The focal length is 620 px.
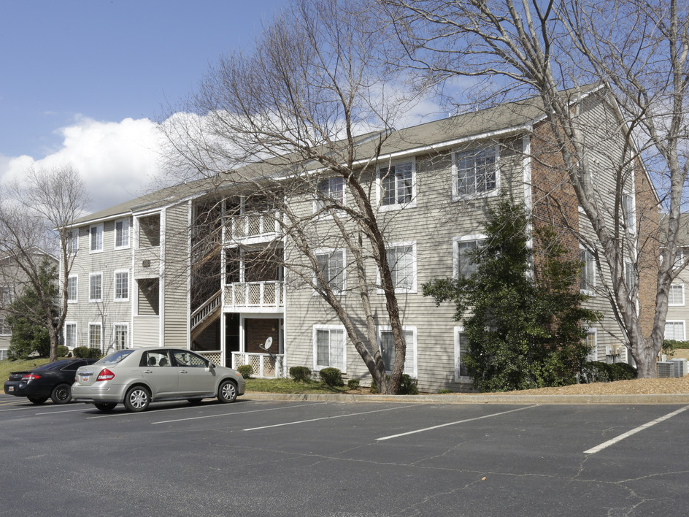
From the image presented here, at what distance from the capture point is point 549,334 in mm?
16804

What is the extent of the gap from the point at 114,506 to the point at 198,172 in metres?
12.2

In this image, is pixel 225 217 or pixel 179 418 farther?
pixel 225 217

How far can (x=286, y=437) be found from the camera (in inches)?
395

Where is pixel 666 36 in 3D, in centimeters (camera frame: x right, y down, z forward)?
(835, -576, 1602)

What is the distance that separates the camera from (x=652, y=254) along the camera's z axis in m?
21.8

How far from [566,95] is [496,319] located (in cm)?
641

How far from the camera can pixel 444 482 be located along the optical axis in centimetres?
651

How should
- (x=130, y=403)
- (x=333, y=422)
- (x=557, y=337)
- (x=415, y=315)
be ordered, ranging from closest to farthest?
1. (x=333, y=422)
2. (x=130, y=403)
3. (x=557, y=337)
4. (x=415, y=315)

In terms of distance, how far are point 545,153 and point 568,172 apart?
2.70 feet

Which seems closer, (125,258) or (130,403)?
(130,403)

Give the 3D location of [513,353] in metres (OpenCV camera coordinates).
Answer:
(4.62, 2.60, 16.88)

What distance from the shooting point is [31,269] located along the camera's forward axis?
34.0 metres

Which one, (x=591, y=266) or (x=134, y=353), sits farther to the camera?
(x=591, y=266)

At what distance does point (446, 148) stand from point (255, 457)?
46.3 ft

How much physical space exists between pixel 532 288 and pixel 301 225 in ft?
21.8

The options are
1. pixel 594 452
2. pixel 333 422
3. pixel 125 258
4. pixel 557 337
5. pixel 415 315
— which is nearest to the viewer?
pixel 594 452

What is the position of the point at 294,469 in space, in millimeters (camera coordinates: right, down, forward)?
(-604, 2546, 7462)

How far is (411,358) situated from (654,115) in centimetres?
1078

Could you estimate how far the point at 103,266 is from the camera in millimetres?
34391

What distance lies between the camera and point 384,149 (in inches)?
870

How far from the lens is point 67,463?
829 centimetres

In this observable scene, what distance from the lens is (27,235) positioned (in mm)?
32377
